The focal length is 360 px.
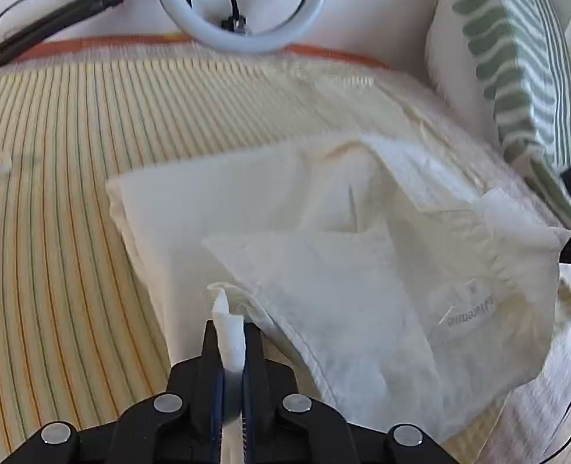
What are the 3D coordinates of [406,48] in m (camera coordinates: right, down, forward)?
(0.285, -0.407, 0.696)

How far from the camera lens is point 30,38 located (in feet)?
0.99

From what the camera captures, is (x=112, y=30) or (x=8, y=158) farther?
(x=112, y=30)

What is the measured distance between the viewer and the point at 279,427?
0.07 m

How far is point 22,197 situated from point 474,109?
700mm

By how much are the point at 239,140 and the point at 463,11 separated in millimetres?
585

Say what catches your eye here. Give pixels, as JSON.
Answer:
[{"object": "green patterned pillow", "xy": [514, 38]}, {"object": "white shirt", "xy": [374, 247]}]

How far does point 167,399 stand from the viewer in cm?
7.2

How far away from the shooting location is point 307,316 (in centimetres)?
13.5

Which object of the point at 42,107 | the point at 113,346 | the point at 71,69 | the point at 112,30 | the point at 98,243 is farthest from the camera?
the point at 112,30

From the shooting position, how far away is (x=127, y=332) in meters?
0.16

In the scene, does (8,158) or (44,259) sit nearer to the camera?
(44,259)

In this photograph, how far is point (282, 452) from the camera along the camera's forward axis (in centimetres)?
6.5

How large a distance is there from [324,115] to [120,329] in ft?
0.98

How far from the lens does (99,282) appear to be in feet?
0.56

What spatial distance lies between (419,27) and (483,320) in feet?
2.37

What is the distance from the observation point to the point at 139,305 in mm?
171

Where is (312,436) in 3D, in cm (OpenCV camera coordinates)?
(0.7, 4.3, 6.6)
